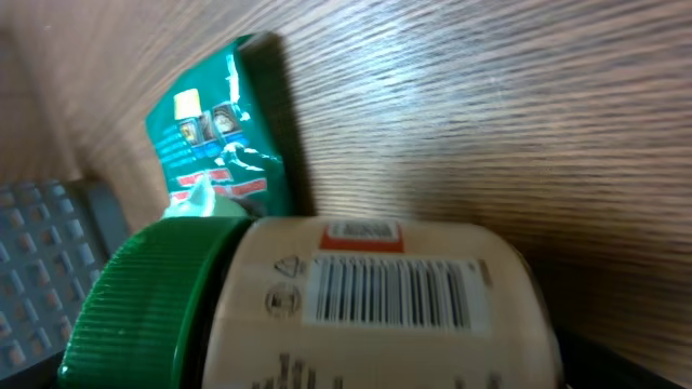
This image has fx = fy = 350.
Relative to where the gripper currently aims, the barcode near (383, 291) lies 0.3 inches right and 1.1 inches up.
The depth of the barcode near (383, 291) is 2.5 inches.
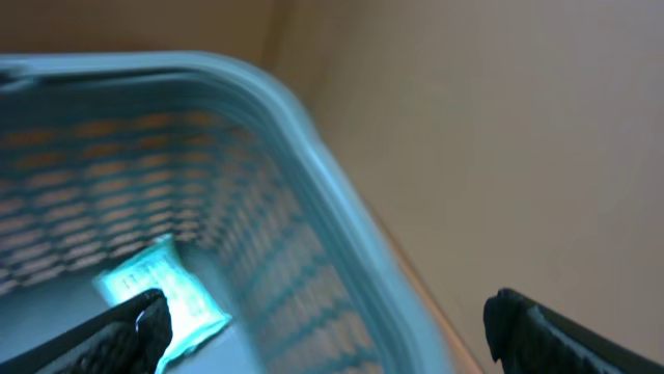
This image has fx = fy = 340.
The depth of the pale green wipes pack is 14.0 inches.
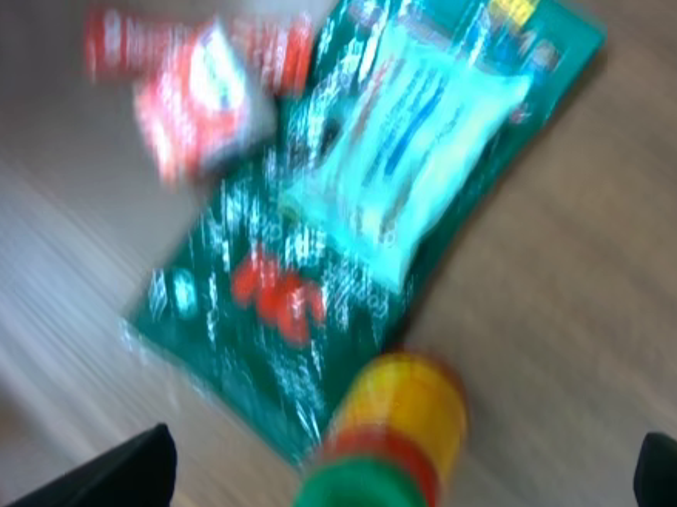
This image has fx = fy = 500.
The depth of the packet near (205, 114) is 10.6 inches.
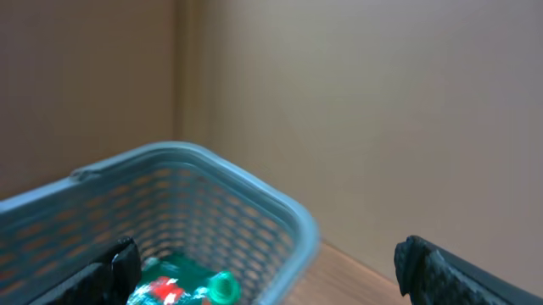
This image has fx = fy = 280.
The depth of the grey basket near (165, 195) is 18.1 inches.
